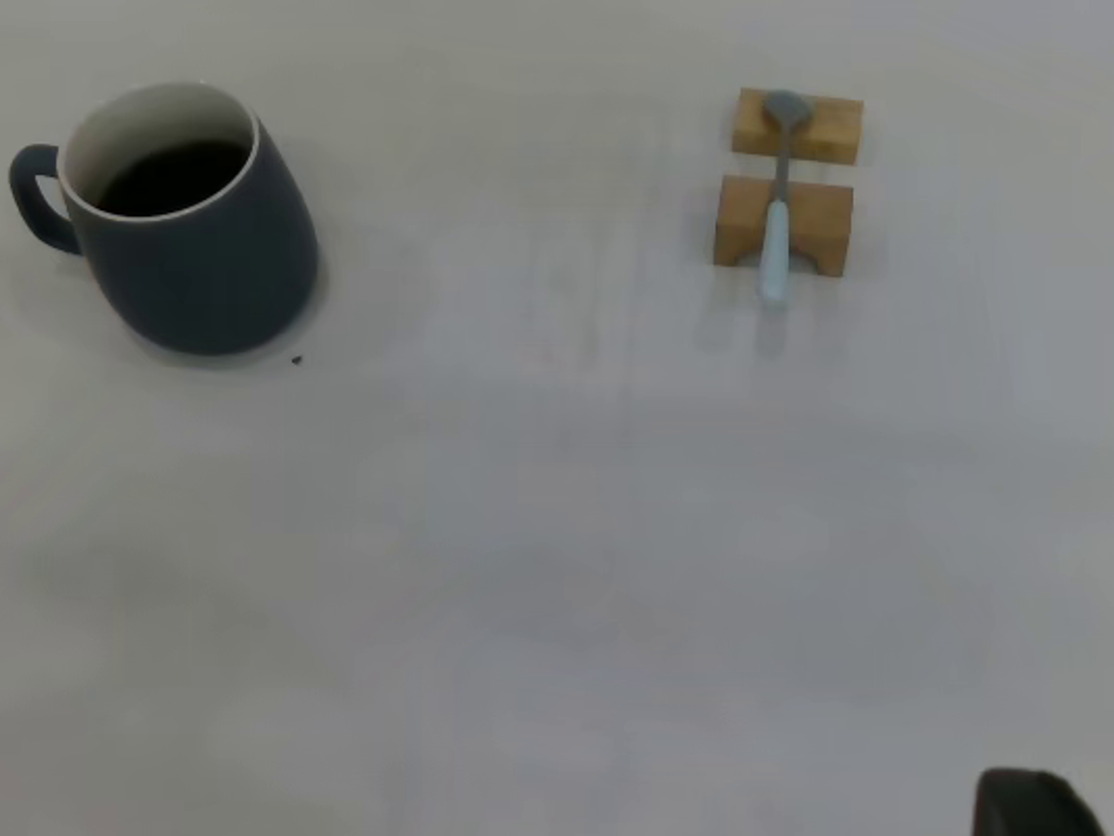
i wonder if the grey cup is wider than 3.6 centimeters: Yep.
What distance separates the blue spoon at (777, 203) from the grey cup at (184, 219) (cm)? 24.7
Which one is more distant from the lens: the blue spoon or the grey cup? blue spoon
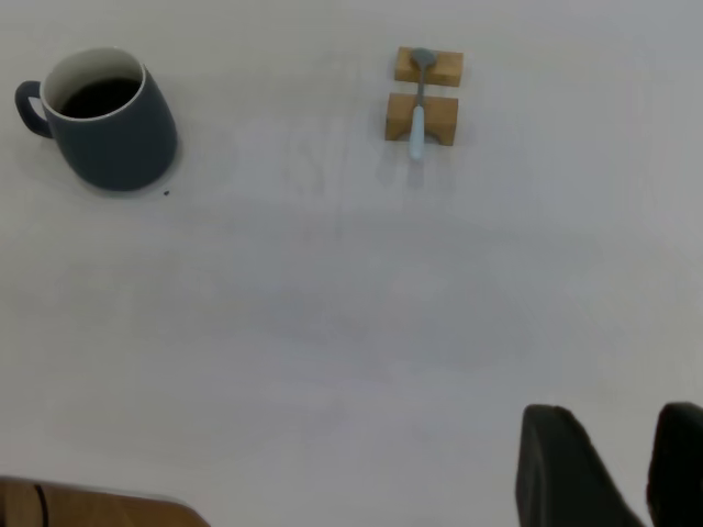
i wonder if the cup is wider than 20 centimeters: Nope.
